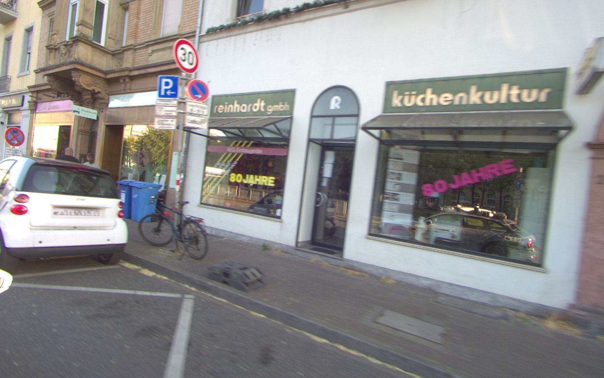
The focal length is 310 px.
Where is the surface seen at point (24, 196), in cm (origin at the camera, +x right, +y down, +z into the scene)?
(-362, -1, 403)

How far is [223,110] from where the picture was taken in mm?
8108

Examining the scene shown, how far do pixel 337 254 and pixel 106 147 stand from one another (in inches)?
368

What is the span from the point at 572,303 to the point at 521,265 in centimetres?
74

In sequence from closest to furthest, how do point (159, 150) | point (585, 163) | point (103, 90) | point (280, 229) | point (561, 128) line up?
point (561, 128) → point (585, 163) → point (280, 229) → point (103, 90) → point (159, 150)

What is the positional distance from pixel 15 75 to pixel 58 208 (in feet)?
56.9

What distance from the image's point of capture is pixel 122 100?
1046cm

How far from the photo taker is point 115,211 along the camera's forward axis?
197 inches

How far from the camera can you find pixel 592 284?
4.24 m

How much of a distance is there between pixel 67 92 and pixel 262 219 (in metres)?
9.99

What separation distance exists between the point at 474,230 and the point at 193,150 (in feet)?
29.2

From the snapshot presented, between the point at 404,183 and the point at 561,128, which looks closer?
the point at 561,128

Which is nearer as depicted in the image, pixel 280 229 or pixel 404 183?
pixel 404 183

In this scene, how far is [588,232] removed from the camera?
14.1ft

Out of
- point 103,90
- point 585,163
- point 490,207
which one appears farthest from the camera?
point 103,90

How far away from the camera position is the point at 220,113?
8.07m

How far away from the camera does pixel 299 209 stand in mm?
6753

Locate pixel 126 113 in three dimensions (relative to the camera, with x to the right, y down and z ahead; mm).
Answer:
(-5852, -2679, 10262)

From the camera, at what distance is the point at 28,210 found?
4.01 meters

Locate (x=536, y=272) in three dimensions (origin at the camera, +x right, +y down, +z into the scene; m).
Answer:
(3.46, 1.07, 4.62)

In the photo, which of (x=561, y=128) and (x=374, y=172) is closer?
(x=561, y=128)

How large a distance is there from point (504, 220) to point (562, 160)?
562cm

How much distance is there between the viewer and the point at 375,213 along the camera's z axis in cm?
614
